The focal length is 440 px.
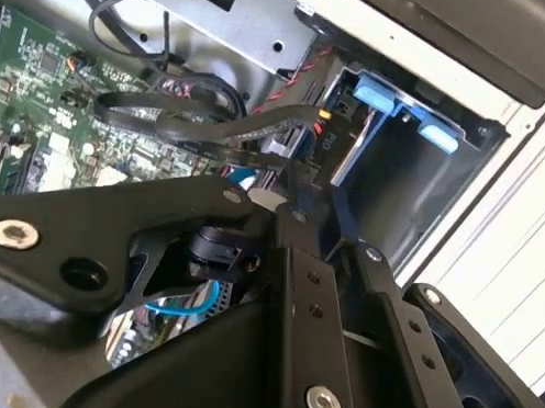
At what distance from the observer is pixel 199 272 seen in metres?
0.107

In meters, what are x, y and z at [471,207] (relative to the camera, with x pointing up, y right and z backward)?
(-0.002, 0.083, -0.176)

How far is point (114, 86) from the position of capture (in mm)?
317

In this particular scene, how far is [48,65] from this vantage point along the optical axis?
31.6 centimetres

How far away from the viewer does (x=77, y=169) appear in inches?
13.58

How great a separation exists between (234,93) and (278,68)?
0.093m

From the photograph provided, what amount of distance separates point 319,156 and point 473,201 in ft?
0.219

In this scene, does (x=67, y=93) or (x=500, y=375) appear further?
(x=67, y=93)

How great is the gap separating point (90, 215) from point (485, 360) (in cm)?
9.1

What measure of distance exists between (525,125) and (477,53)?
0.034 metres

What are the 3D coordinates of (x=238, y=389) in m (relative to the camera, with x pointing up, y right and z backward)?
(-0.030, -0.005, -0.070)

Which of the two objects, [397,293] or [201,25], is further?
[201,25]

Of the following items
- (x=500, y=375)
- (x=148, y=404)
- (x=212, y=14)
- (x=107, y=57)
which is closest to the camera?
(x=148, y=404)

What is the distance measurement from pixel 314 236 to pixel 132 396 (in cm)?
6.8

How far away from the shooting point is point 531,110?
0.510 feet

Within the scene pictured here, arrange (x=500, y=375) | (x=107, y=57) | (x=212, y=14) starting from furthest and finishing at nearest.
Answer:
(x=107, y=57) → (x=212, y=14) → (x=500, y=375)

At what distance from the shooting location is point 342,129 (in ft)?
0.604

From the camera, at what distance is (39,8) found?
31.2 centimetres

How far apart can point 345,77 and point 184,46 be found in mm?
174

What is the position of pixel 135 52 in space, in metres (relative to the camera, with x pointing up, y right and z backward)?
(0.106, -0.095, -0.309)

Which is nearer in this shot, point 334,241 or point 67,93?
point 334,241

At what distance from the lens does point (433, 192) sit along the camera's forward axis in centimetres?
20.6

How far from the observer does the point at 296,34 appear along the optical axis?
218mm
